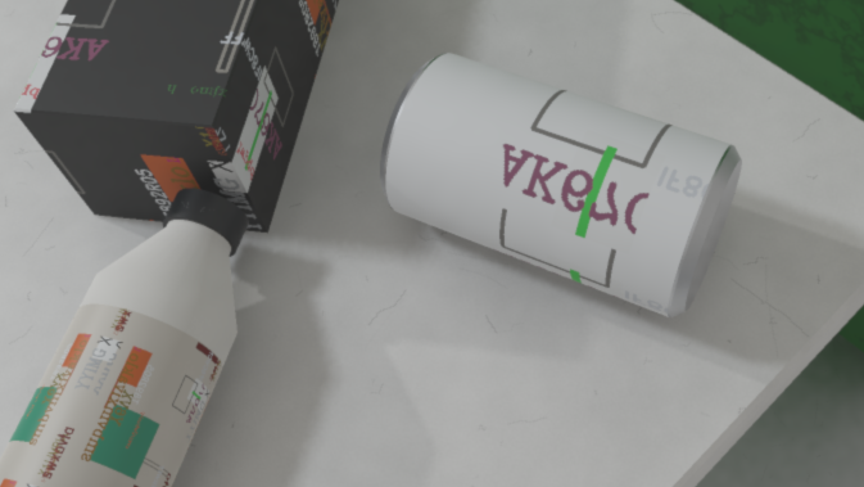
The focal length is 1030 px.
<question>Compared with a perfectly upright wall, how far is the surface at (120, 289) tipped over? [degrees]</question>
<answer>81</answer>
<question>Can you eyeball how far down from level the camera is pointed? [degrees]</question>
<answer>60</answer>
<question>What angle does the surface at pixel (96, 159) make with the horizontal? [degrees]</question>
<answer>90</answer>
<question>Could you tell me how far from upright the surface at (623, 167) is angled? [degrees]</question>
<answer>80</answer>
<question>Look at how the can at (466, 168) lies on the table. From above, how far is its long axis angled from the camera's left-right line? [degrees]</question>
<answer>27</answer>
